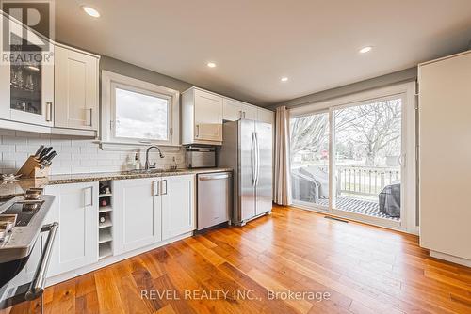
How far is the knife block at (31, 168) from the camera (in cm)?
163.6
